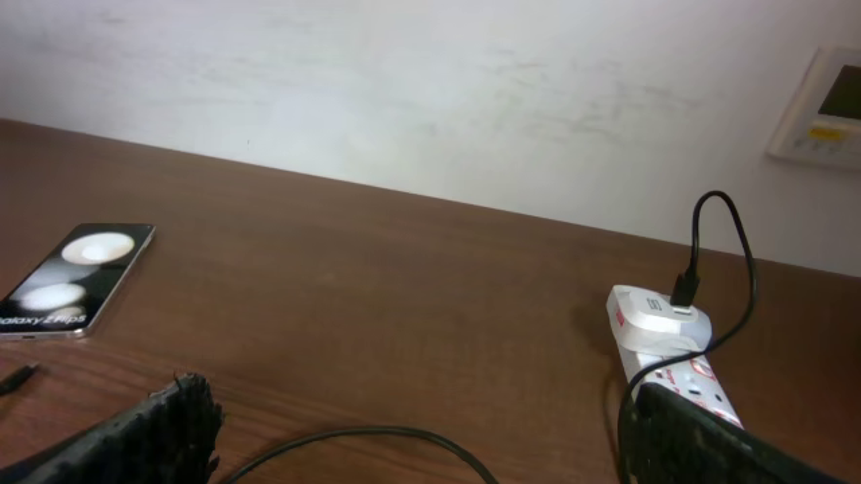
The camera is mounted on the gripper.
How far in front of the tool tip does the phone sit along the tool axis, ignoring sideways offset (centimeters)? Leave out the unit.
21.3
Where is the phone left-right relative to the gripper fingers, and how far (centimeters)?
left: 29.1
